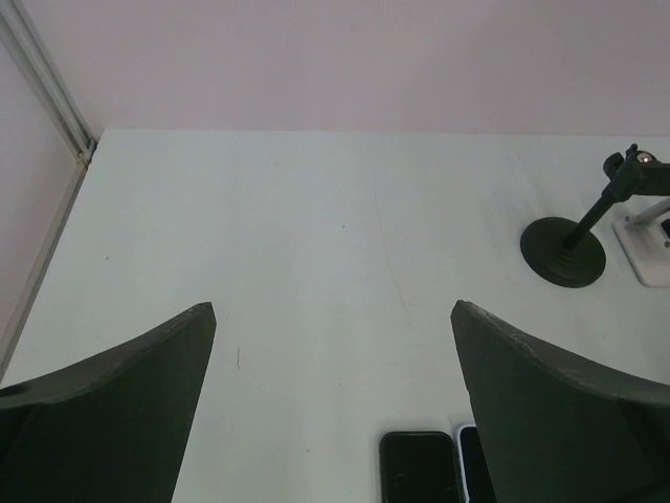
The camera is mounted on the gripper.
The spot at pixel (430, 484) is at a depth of 0.390 m.
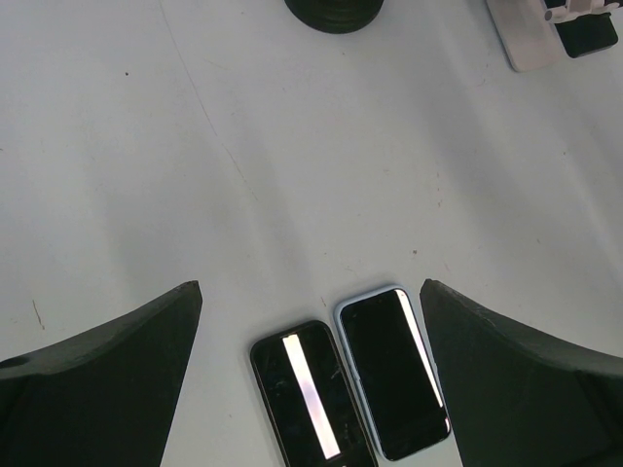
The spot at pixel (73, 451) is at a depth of 0.073 m.
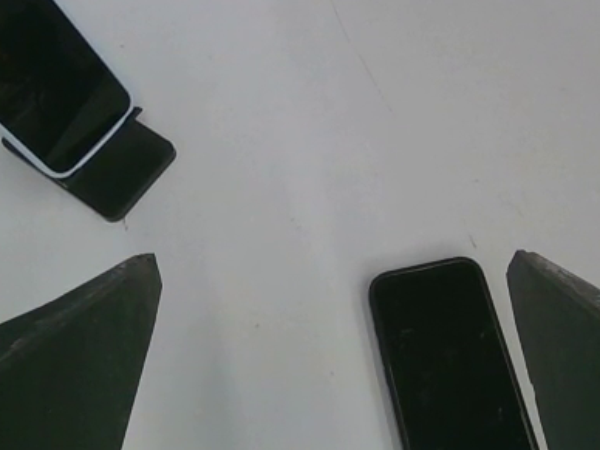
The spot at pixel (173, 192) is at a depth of 0.433 m.
